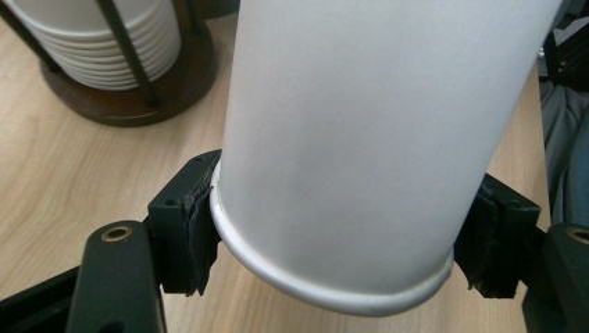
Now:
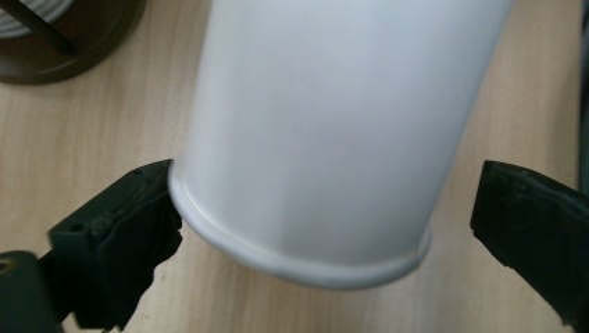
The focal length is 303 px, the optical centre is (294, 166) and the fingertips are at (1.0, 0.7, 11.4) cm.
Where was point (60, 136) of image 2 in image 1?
[126, 168]
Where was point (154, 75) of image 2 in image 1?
[212, 131]
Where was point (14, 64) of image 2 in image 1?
[110, 109]
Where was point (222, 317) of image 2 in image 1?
out of view
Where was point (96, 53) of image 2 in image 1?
[171, 110]
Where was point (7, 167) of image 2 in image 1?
[78, 186]
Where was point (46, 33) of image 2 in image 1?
[147, 90]
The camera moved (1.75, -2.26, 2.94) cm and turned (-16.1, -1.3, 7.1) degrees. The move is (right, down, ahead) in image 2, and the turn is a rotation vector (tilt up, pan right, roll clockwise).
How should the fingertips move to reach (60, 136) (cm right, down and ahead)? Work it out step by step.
Same point in image 1: (126, 168)
Lens distortion: small
Corrected for the turn = (126, 168) rotated by (16.1, 1.3, -7.1) degrees = (126, 103)
Parallax in x = 126 - 60 = 66 px
Pixels from centre = 126 - 294 = -168 px
Depth = (focal length × move right - pixels from centre × move ahead) / parallax = (303 × 1.75 - (-168) × 2.94) / 66 = (530.25 - (-493.92)) / 66 = 1024.17 / 66 = 15.5 cm
Right of the camera = (x - centre x) × depth / focal length = (60 - 294) × 15.5 / 303 = -12.0 cm
Down from the camera = (y - centre y) × depth / focal length = (136 - 166) × 15.5 / 303 = -1.5 cm
From the fingertips = (right, down, depth) - fingertips = (-12.0, -1.5, 15.5) - (1.0, 0.7, 11.4) = (-13.0, -2.2, 4.1) cm
Is that point where the fingertips would close? no
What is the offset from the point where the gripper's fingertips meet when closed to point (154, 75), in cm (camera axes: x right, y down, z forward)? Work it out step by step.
Same point in image 1: (212, 131)
Lens distortion: small
Corrected for the turn = (212, 131) rotated by (16.1, 1.3, -7.1) degrees = (204, 51)
Parallax in x = 204 - 154 = 50 px
Pixels from centre = 204 - 294 = -90 px
Depth = (focal length × move right - pixels from centre × move ahead) / parallax = (303 × 1.75 - (-90) × 2.94) / 50 = (530.25 - (-264.6)) / 50 = 794.85 / 50 = 15.9 cm
Right of the camera = (x - centre x) × depth / focal length = (154 - 294) × 15.9 / 303 = -7.3 cm
Down from the camera = (y - centre y) × depth / focal length = (75 - 166) × 15.9 / 303 = -4.8 cm
From the fingertips = (right, down, depth) - fingertips = (-7.3, -4.8, 15.9) - (1.0, 0.7, 11.4) = (-8.3, -5.5, 4.5) cm
Is that point where the fingertips would close? no
